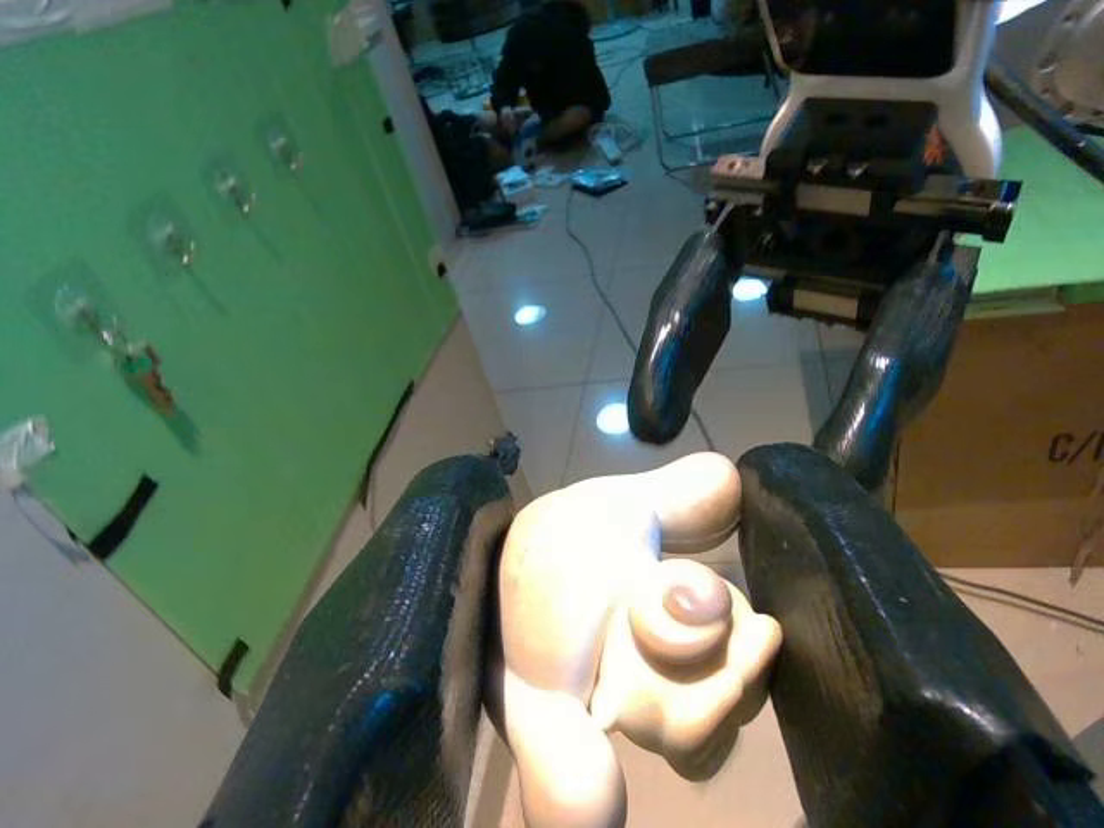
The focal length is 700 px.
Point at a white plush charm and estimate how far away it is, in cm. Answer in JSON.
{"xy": [630, 642], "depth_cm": 7.9}
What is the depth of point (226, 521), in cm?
53.0
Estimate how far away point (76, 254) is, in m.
0.43
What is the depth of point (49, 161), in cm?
41.6
